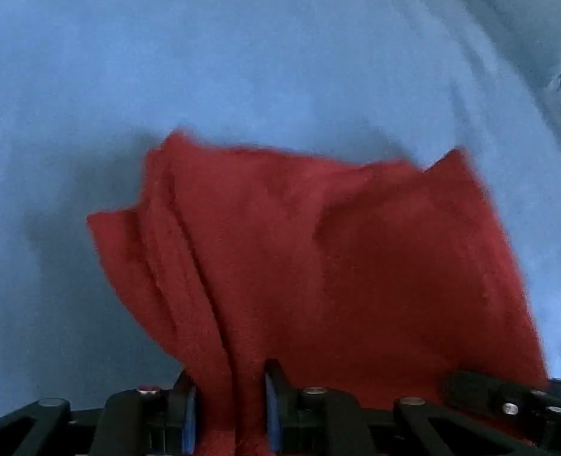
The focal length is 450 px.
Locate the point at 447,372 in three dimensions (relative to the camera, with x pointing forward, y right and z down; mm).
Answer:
(191, 81, 66)

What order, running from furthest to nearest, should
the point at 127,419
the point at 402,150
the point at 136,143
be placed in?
the point at 402,150, the point at 136,143, the point at 127,419

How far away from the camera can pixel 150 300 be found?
16.1 centimetres

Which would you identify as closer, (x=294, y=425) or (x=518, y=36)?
(x=294, y=425)

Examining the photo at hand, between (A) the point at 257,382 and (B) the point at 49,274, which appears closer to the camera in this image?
(A) the point at 257,382

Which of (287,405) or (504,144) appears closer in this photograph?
(287,405)

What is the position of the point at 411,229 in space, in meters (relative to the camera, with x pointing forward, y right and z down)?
(0.202, 0.062, 0.000)

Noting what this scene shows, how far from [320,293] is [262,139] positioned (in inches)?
4.54

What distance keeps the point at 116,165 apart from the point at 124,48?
0.098 meters

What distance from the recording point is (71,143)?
0.214 meters

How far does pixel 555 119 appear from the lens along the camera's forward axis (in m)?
0.470

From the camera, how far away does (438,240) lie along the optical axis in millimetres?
198

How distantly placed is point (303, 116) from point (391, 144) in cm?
7.1

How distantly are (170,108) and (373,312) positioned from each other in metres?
0.163

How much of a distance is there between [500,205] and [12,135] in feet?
1.146

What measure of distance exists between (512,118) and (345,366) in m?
0.376

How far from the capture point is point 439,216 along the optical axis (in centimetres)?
20.7

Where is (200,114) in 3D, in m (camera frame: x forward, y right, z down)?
(0.256, -0.047, -0.069)

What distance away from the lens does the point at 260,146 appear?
25.9cm

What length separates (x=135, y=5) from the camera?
11.41 inches

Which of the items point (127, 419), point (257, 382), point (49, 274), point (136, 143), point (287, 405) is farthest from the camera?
point (136, 143)

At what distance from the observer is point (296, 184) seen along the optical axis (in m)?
0.216

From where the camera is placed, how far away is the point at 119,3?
0.285 metres
